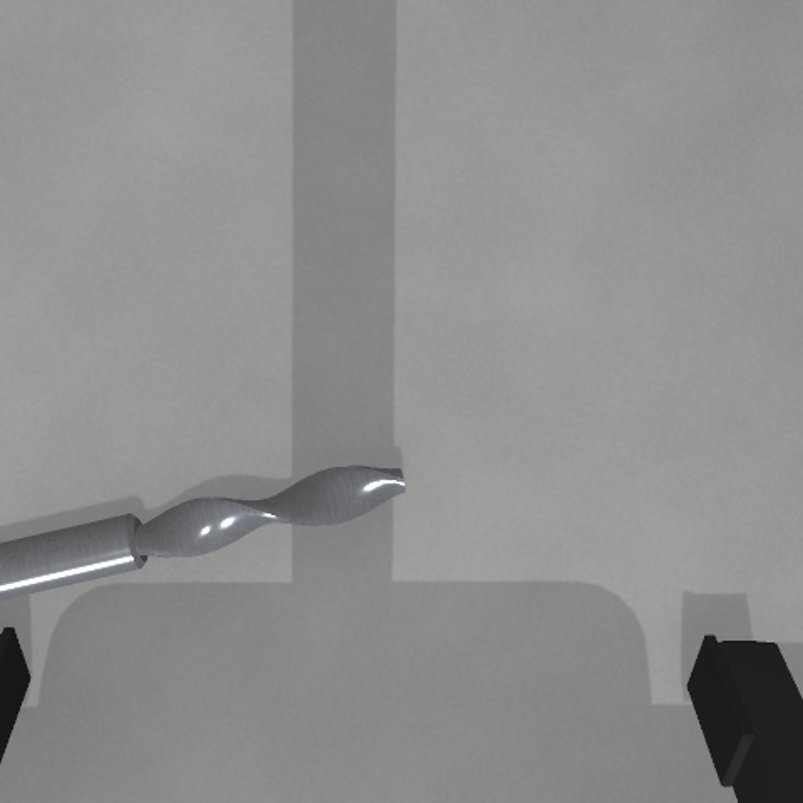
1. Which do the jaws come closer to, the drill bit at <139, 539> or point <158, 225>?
drill bit at <139, 539>
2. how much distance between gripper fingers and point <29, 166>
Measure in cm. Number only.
9
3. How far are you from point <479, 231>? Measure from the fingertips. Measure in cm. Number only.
7
